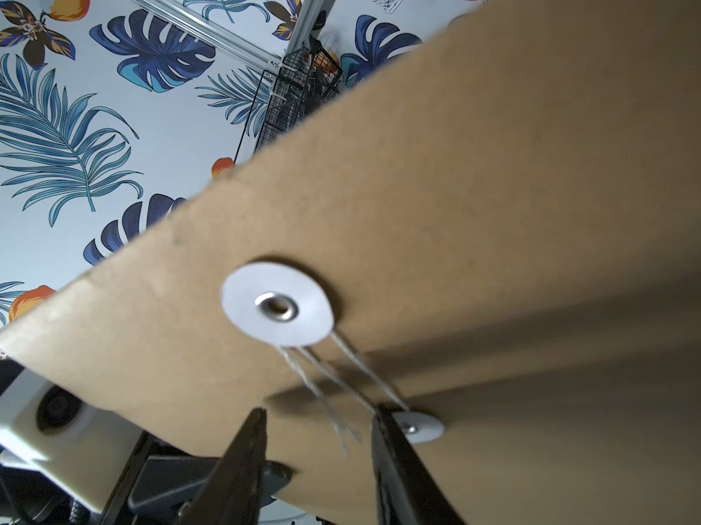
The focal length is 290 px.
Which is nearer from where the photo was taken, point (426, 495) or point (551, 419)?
point (426, 495)

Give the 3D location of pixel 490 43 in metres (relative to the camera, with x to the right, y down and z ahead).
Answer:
(0.015, -0.022, 0.034)

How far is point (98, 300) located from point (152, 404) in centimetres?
5.9

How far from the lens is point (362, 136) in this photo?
40mm

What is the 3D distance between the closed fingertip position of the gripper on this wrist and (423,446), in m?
0.04

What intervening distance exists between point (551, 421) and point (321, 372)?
65 mm

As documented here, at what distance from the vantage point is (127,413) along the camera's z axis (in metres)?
0.12

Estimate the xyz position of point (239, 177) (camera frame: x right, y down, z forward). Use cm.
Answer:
(-1.8, -1.3, 4.5)

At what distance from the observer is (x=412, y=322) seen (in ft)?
0.21

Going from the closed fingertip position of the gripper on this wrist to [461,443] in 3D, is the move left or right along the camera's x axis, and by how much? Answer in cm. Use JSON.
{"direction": "right", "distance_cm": 4.7}

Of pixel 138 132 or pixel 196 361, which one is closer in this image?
pixel 196 361

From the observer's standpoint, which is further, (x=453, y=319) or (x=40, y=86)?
(x=40, y=86)

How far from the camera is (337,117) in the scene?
0.128 ft

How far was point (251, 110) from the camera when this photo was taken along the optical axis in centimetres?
67.9

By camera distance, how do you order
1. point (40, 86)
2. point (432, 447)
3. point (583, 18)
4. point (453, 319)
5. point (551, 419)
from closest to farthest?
point (583, 18), point (453, 319), point (551, 419), point (432, 447), point (40, 86)

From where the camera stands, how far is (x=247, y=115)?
67.5 centimetres

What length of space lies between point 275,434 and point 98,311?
78 millimetres

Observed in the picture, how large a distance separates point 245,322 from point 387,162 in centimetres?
4.5

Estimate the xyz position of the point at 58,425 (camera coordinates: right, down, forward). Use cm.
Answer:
(-13.6, 7.1, 12.4)

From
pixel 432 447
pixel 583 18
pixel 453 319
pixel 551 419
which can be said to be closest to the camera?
pixel 583 18

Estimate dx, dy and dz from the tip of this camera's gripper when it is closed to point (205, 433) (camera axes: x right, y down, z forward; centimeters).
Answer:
(-5.4, 2.0, 2.7)

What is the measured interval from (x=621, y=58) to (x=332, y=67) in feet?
2.36

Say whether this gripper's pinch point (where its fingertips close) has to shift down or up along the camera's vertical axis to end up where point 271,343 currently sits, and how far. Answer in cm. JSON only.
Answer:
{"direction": "up", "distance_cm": 3.1}

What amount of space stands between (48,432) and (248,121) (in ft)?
2.25

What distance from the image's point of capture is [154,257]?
0.189 feet

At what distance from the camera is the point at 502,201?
4.4 centimetres

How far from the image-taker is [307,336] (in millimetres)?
65
